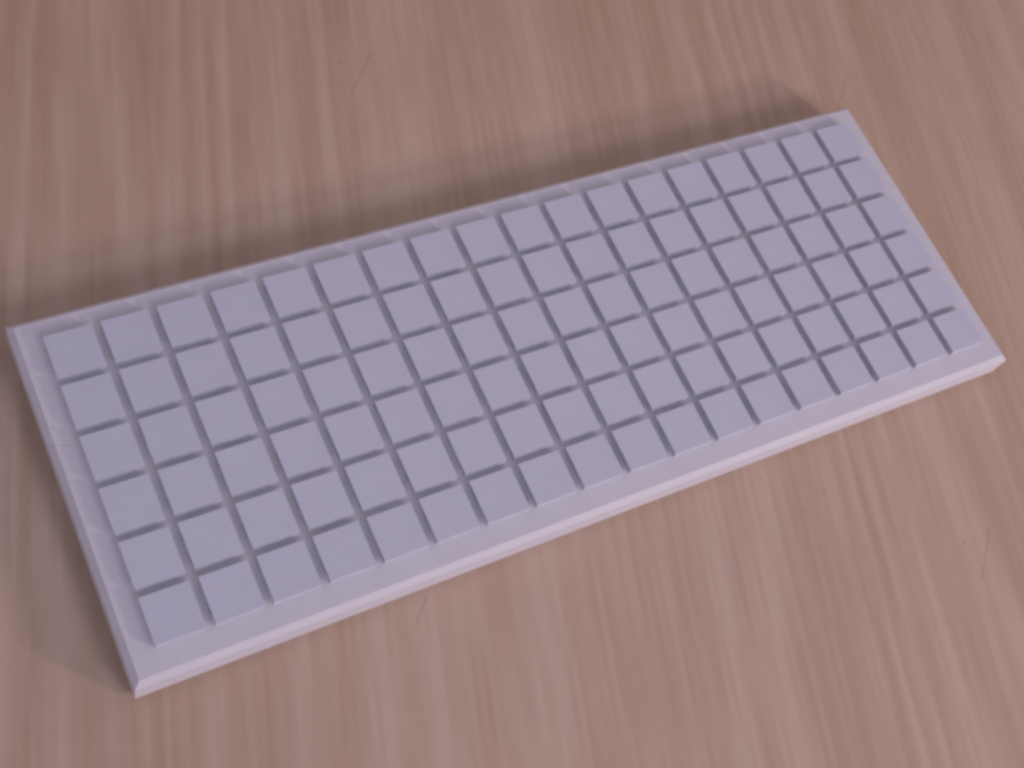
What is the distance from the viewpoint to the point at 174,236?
487 mm

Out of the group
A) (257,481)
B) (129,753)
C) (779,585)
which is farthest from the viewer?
(779,585)

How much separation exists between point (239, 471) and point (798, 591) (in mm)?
204

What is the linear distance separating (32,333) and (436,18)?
0.22 meters

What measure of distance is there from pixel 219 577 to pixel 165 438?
0.165 feet

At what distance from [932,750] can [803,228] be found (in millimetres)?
206

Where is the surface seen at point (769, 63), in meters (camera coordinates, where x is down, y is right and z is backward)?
(-0.144, 0.116, -0.600)

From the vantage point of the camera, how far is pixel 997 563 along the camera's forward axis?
20.13 inches

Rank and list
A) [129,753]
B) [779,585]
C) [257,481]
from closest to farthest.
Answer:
1. [129,753]
2. [257,481]
3. [779,585]

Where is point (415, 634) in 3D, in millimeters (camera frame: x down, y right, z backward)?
(83, -32, -443)

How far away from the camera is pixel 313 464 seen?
1.451ft

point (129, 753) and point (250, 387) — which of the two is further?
point (250, 387)

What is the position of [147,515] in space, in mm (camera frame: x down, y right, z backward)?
(41, -115, -421)

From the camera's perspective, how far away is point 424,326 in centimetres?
47.7

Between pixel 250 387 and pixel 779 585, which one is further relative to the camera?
pixel 779 585

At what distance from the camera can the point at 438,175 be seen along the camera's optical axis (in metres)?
0.53

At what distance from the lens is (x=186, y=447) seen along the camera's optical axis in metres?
0.43

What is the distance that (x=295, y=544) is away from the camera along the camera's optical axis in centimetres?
42.8

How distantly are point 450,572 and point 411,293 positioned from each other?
103mm

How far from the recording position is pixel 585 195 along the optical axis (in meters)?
0.52

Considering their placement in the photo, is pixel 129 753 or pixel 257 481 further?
pixel 257 481

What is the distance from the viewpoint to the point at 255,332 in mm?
458

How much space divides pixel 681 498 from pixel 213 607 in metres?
0.17
